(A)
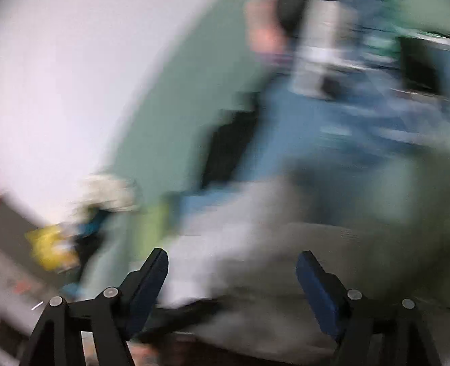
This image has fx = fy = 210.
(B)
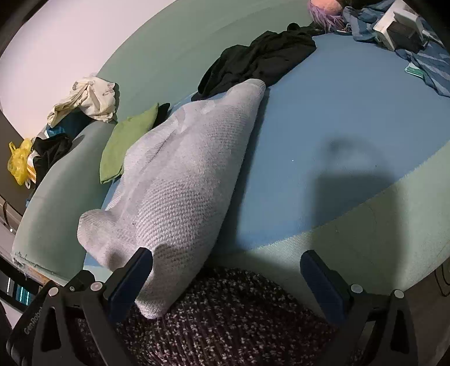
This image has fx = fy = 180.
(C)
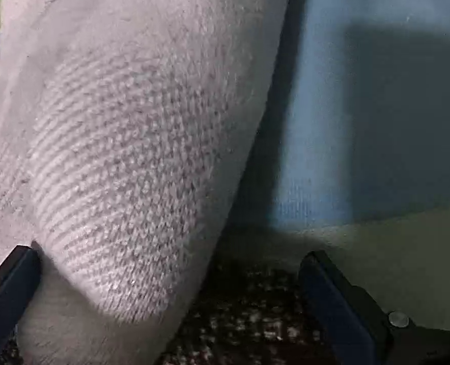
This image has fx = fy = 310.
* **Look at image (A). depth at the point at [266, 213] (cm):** 34.0
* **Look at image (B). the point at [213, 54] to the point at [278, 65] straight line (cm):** 29.6
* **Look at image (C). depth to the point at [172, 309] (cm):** 9.4
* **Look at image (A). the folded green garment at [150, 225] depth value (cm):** 78.9
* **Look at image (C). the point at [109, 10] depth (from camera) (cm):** 9.8
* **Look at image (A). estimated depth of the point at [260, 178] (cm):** 40.5
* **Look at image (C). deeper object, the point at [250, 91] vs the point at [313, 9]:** point at [313, 9]
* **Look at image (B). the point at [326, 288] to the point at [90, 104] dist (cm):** 84.0
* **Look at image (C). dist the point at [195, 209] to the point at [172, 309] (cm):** 3.3
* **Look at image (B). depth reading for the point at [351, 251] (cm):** 10.0
